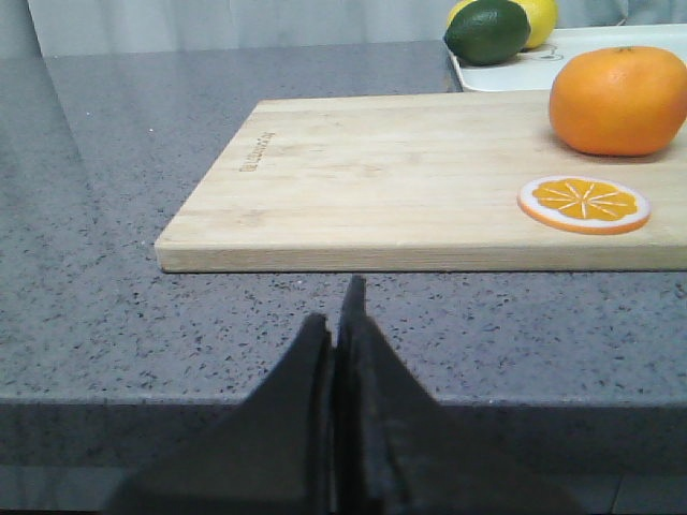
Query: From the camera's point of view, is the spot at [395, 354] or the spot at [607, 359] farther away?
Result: spot at [607, 359]
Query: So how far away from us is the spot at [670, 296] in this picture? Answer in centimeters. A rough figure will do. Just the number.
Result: 22
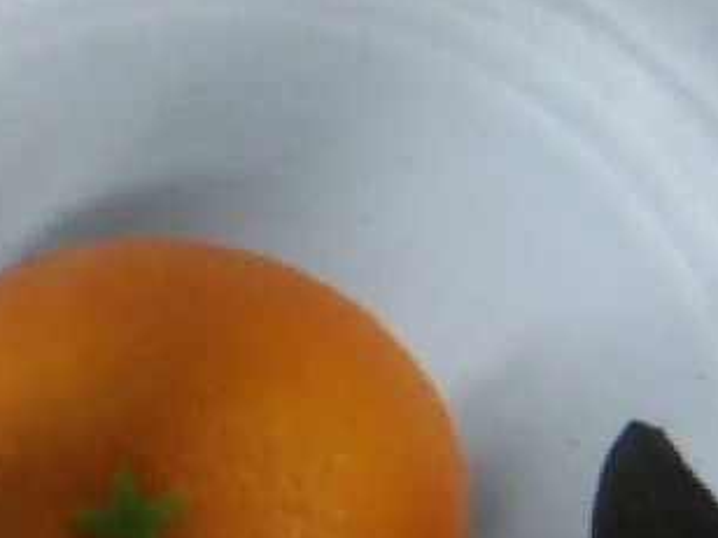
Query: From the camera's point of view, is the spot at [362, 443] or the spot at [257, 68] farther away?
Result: spot at [257, 68]
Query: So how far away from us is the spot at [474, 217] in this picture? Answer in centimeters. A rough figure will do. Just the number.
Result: 18
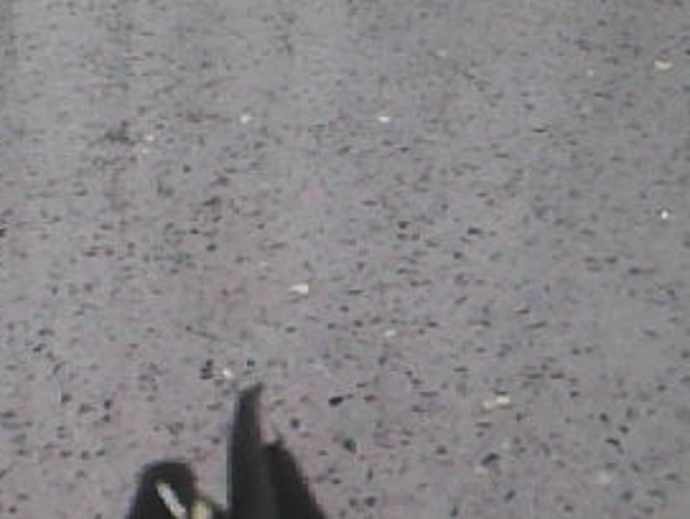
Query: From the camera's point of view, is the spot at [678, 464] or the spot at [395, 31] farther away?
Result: spot at [395, 31]
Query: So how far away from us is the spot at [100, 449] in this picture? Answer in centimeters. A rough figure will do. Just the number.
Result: 21
